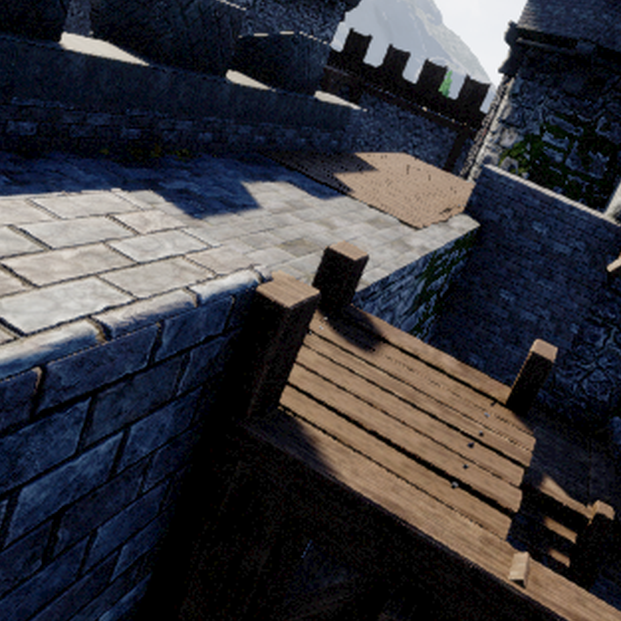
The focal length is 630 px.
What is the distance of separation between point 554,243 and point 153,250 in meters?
10.5

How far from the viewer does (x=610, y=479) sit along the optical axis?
35.2 feet

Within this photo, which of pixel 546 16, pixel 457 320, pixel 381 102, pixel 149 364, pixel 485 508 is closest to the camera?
pixel 149 364

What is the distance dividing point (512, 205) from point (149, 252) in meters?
10.5

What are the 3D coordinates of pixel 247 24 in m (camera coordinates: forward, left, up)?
(26.25, 2.62, 12.16)

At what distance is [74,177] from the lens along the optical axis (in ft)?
20.7

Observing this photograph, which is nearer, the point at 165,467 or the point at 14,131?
the point at 165,467

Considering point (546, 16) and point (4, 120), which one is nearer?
point (4, 120)

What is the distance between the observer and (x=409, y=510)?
2.77 m

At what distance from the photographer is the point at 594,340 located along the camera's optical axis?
1190 cm

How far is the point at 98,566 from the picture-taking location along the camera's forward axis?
2.79 metres

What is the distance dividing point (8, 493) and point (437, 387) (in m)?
3.06

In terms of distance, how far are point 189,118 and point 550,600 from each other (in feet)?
24.3

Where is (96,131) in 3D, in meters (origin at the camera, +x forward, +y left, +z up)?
(7.19, 2.34, 2.01)

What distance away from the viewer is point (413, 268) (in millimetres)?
8024

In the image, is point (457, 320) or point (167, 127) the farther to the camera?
point (457, 320)

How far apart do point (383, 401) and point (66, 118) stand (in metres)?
4.77

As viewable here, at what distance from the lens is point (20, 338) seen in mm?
1844

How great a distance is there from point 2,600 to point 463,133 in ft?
87.0

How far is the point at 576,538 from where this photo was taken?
362 inches

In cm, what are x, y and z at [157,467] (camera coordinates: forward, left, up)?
(282, 62, -64)

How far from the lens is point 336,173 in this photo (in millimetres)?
11067

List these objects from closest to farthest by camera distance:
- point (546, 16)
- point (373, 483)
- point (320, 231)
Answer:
1. point (373, 483)
2. point (320, 231)
3. point (546, 16)
